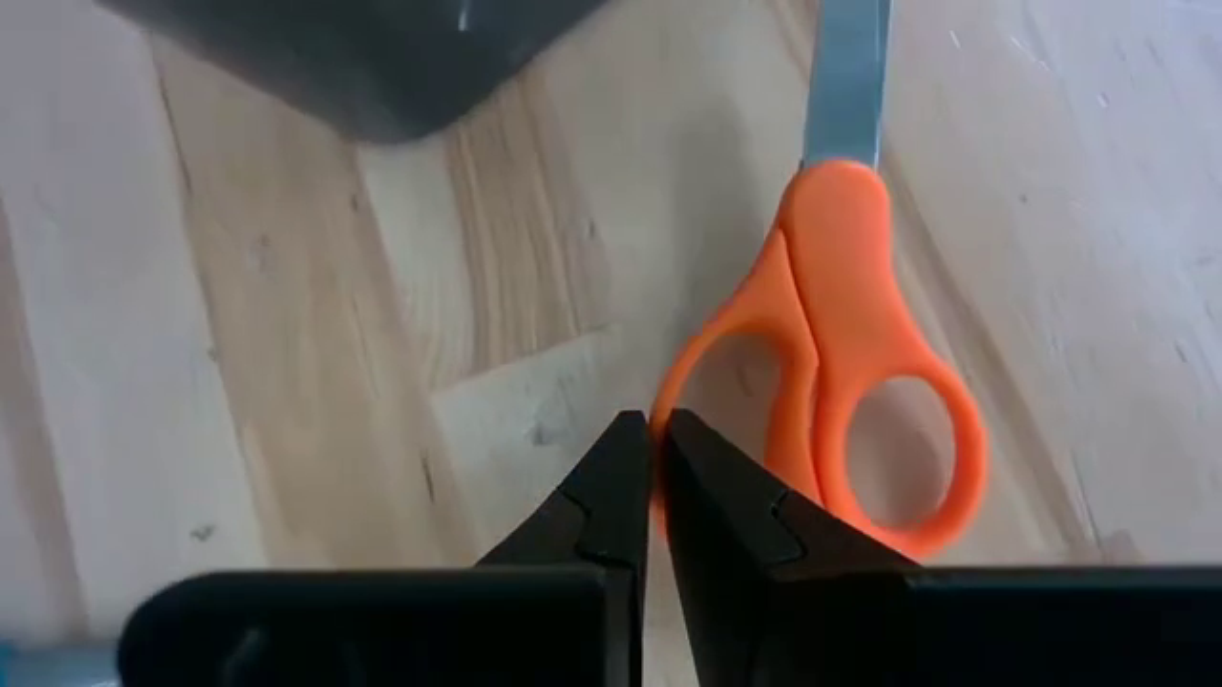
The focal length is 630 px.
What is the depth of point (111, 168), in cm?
15.2
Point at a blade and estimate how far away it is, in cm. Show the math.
Location: (846, 77)
Edges: (810, 81), (882, 86)
Apparent span = √((882 - 810)² + (86 - 81)²) = 72 px
Physical span ≈ 1.3 cm
Distance from the camera = focal length · physical span / apparent span = 630 · 1.3 / 72 = 11.4 cm
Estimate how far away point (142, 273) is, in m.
0.15
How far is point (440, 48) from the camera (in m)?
0.13
